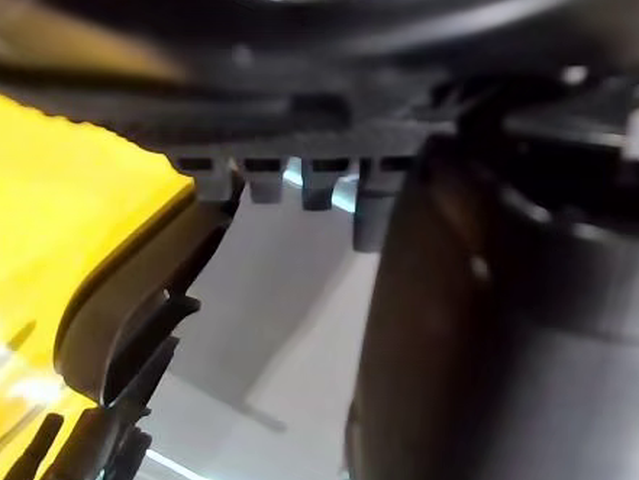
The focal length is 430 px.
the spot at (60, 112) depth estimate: 2.6 inches
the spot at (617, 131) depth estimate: 2.0 inches
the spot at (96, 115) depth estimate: 2.5 inches
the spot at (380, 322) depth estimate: 2.8 inches
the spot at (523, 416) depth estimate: 1.9 inches
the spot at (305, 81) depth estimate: 2.2 inches
